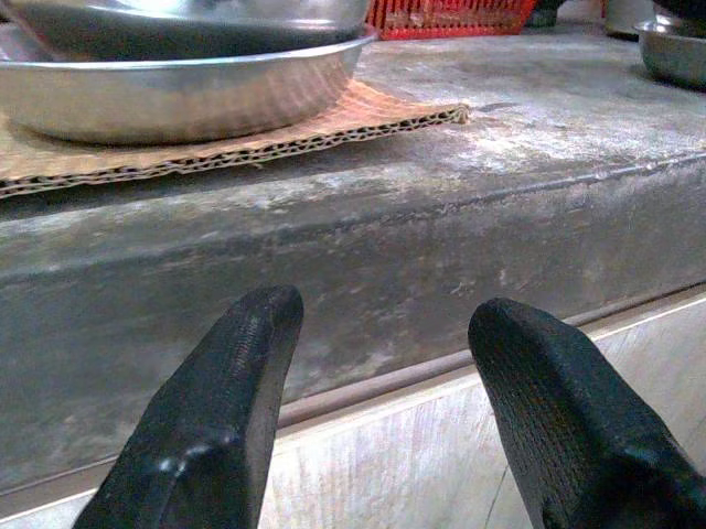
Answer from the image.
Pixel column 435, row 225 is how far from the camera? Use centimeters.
14.6 centimeters
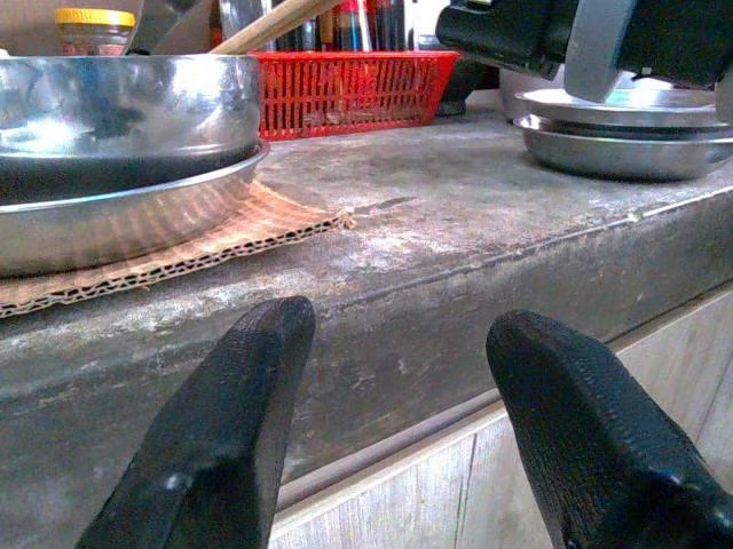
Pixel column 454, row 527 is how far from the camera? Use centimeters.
26.0 centimeters
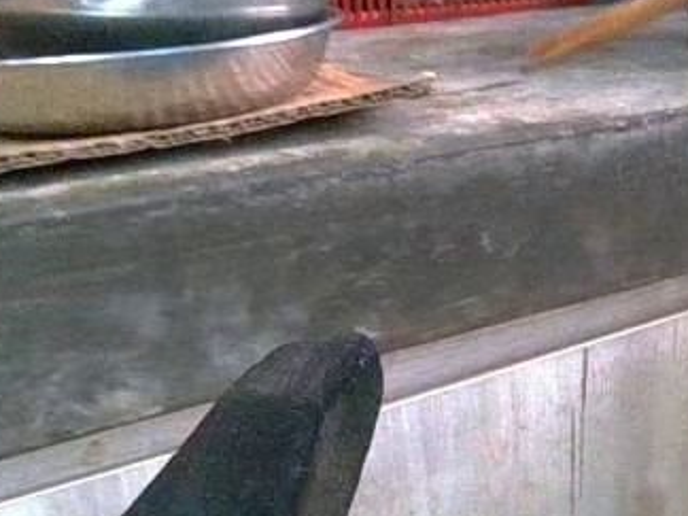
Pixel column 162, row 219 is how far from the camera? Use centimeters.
27.9 centimeters
